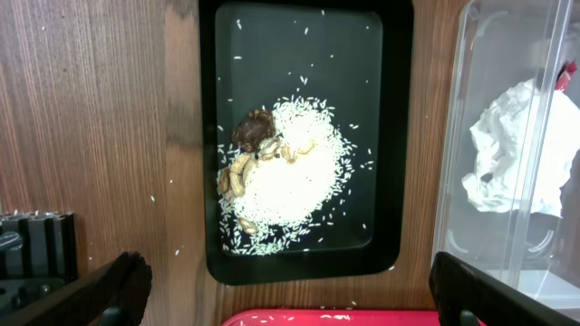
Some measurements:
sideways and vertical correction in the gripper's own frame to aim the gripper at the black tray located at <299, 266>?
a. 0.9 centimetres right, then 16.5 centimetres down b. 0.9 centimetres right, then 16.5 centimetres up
a
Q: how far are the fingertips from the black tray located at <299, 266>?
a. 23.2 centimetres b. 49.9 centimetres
a
